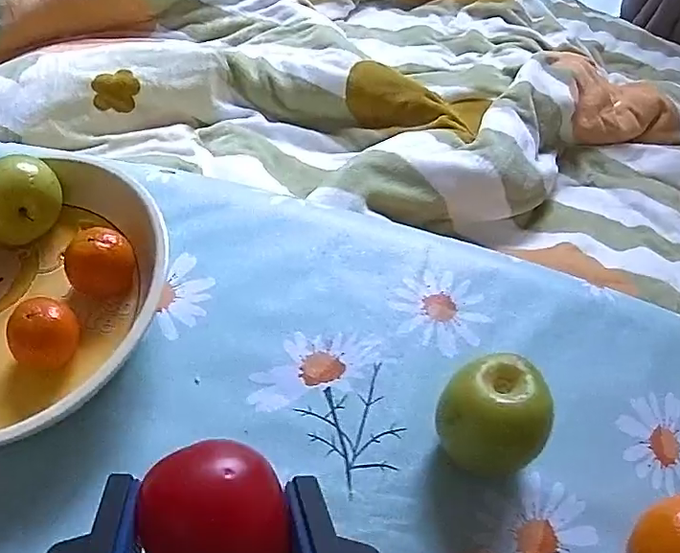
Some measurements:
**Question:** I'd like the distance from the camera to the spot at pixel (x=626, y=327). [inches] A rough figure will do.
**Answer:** Looks like 13 inches.

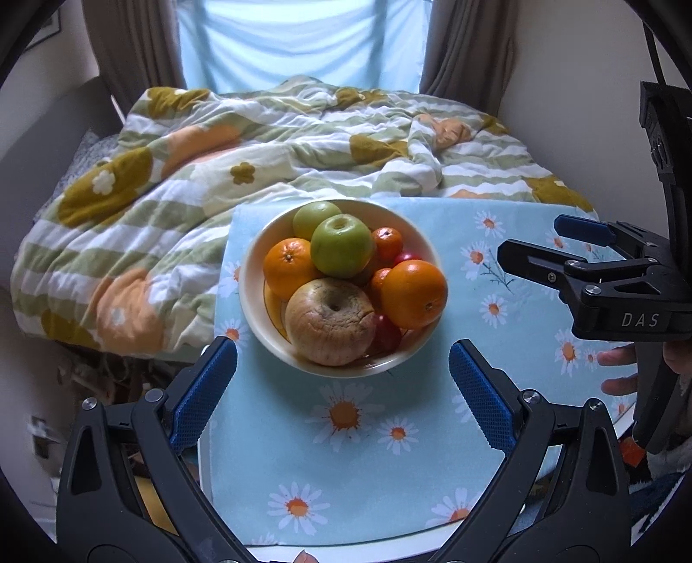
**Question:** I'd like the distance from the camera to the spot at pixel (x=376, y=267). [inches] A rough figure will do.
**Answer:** Looks like 10 inches.

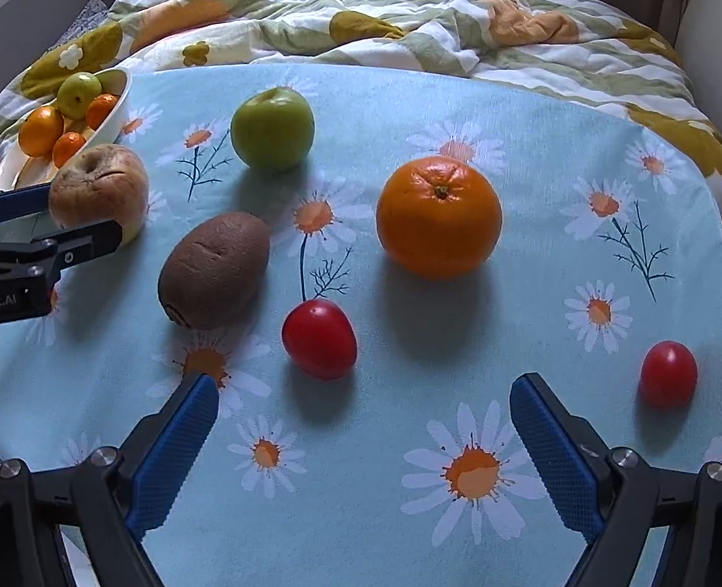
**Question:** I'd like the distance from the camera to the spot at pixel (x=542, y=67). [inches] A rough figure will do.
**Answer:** Looks like 22 inches.

